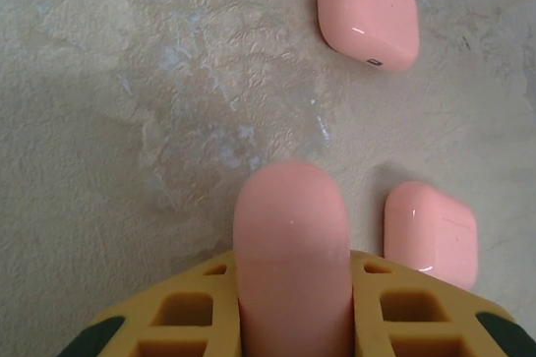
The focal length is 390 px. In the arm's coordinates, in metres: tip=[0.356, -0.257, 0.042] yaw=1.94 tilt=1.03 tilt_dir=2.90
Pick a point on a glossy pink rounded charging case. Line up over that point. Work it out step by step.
Glossy pink rounded charging case: pixel (291, 225)
Spot straight below the gripper: (233, 268)
Error right in the image ≈ -0.024 m, after correcting for the viewing angle (in raw pixels, the point is right of the landing spot)
Error up in the image ≈ 0.008 m
Image right, in the arm's axes = (cos(yaw), sin(yaw)) = (cos(1.94), sin(1.94)) = (-0.361, 0.933)
Image up, in the arm's axes = (-sin(yaw), cos(yaw)) = (-0.933, -0.361)
Move = error right · image right + error up · image up = -0.024 · (-0.361, 0.933) + 0.008 · (-0.933, -0.361) = (0.001, -0.025) m
Goal = tip + move = (0.356, -0.257) + (0.001, -0.025) = (0.357, -0.282) m
Distance to move = √(0.001² + (-0.025)²) = 0.025 m
Already lined up (within 0.02 m)? 0.025 ≥ 0.02, so no
